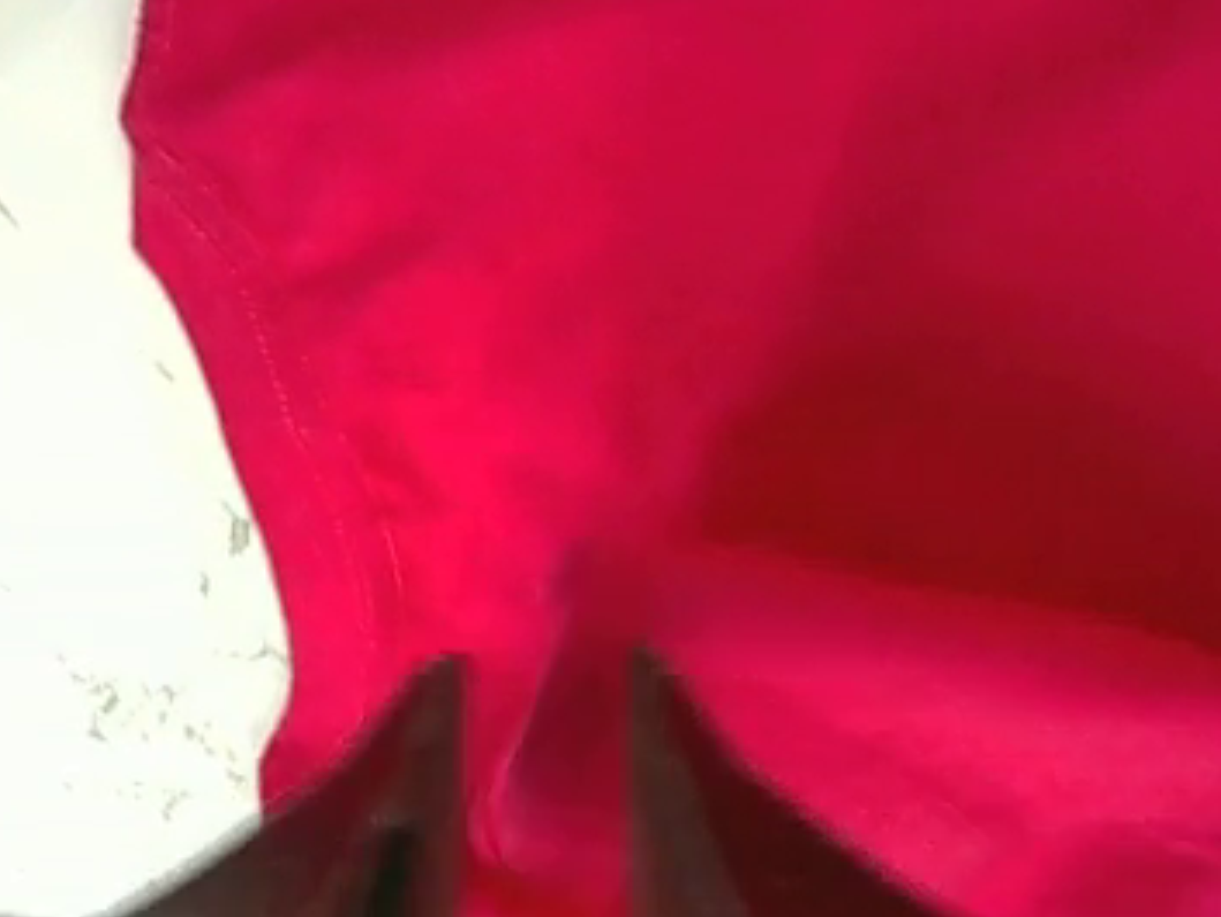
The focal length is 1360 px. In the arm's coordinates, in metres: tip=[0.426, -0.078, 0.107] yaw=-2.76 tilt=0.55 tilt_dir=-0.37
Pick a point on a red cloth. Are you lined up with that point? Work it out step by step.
Red cloth: at (925, 205)
Spot straight below the gripper: (771, 379)
Offset right in the image ≈ 0.021 m
Offset up in the image ≈ 0.031 m
Image right, in the arm's axes = (cos(yaw), sin(yaw)) = (cos(-2.76), sin(-2.76)) = (-0.928, -0.372)
Image up, in the arm's axes = (-sin(yaw), cos(yaw)) = (0.372, -0.928)
Move = offset right × image right + offset up × image up = 0.021 × (-0.928, -0.372) + 0.031 × (0.372, -0.928) = (-0.008, -0.037) m
New position = tip + move = (0.426, -0.078) + (-0.008, -0.037) = (0.418, -0.115) m
Length of the move = √((-0.008)² + (-0.037)²) = 0.038 m
Lined up (within 0.02 m)? 0.038 ≥ 0.02, so no
